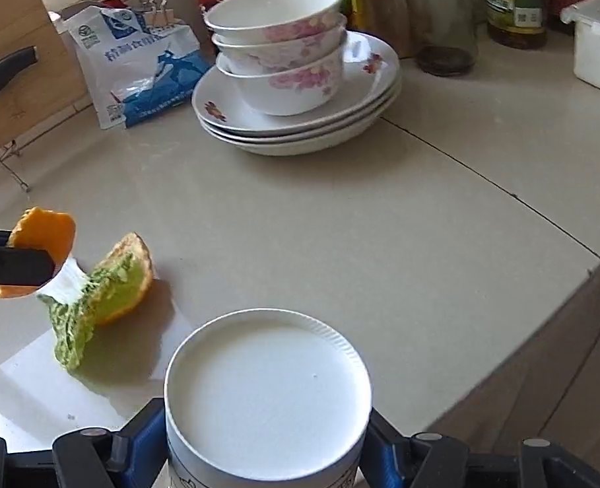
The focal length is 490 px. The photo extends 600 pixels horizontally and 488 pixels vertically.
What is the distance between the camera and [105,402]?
0.28m

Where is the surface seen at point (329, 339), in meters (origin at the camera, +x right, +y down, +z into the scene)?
(0.007, 0.024, 0.121)

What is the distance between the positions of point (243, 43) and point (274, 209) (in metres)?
0.13

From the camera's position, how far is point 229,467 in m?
0.10

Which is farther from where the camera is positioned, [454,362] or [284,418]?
[454,362]

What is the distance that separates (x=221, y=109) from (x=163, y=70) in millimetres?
114

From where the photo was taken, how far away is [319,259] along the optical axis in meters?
0.32

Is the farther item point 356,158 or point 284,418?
point 356,158

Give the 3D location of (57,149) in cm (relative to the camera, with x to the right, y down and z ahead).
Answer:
(-28.0, -11.7, 51.9)

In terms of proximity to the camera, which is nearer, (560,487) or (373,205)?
(560,487)

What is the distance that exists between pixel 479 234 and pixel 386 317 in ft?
0.30

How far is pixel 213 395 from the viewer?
0.354 ft

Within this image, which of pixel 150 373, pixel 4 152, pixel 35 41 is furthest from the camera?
pixel 4 152

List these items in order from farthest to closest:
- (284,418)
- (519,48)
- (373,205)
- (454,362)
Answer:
(519,48)
(373,205)
(454,362)
(284,418)

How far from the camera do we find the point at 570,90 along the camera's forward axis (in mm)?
415

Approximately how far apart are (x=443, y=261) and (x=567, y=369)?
1.048ft

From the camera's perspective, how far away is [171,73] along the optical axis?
491 mm

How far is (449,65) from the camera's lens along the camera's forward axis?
17.77 inches

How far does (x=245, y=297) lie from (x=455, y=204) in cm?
15.9

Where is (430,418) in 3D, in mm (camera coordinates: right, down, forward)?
(68, 88, 235)

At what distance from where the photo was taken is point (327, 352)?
118 millimetres

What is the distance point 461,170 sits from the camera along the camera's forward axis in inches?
14.08

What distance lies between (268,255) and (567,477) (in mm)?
272
